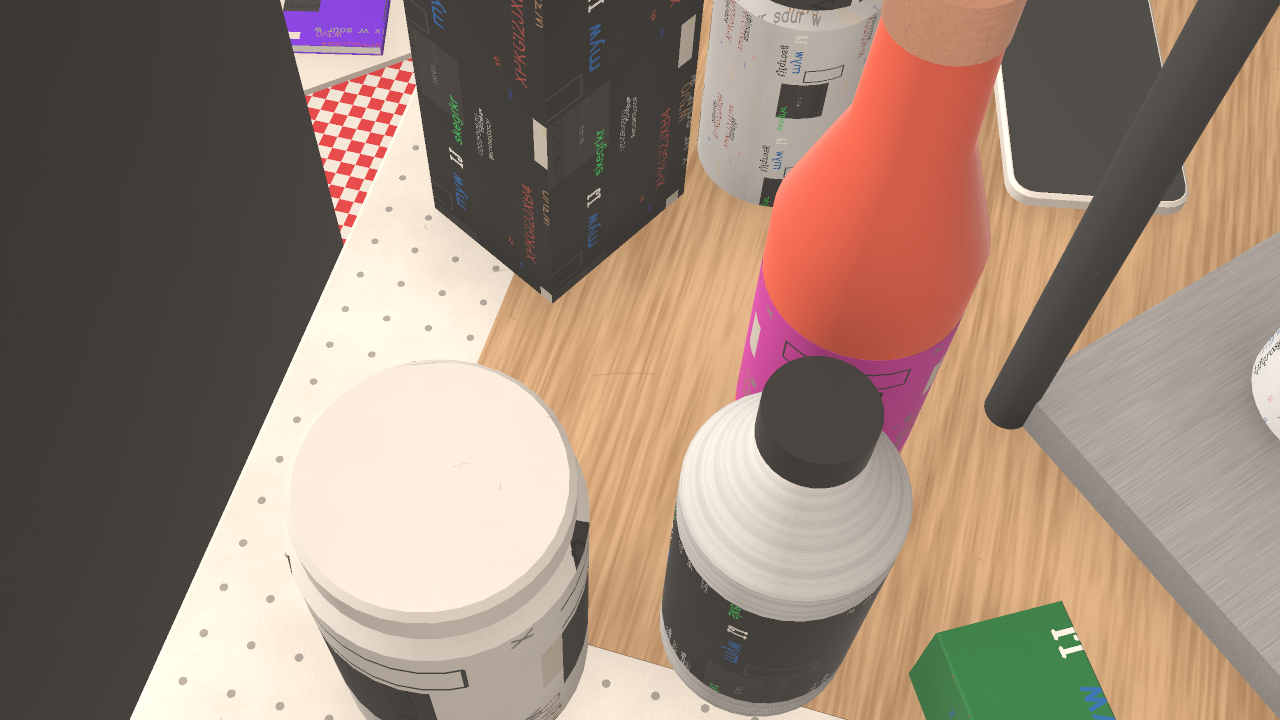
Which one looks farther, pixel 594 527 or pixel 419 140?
pixel 419 140

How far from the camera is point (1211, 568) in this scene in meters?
0.441

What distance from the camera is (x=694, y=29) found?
45.5 centimetres

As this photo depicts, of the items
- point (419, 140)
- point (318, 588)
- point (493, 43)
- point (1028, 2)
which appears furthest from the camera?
point (1028, 2)

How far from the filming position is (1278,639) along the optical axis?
429 mm

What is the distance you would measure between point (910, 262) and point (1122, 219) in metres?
0.085

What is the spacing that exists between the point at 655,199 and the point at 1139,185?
0.668ft

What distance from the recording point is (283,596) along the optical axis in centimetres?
44.2

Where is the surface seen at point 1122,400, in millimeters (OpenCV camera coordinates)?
(174, 15, 474)

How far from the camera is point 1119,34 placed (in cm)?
58.3

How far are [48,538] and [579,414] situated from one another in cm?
44.3

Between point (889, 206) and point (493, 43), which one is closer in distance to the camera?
point (889, 206)

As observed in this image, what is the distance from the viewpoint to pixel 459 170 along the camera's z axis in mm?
488

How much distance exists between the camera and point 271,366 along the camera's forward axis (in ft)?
3.475

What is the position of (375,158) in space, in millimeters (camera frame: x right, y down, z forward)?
(-340, -259, 1689)

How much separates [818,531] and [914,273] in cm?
7.0

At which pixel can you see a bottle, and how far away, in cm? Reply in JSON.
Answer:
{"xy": [887, 211], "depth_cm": 32.5}

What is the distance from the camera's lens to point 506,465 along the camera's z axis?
1.091 feet
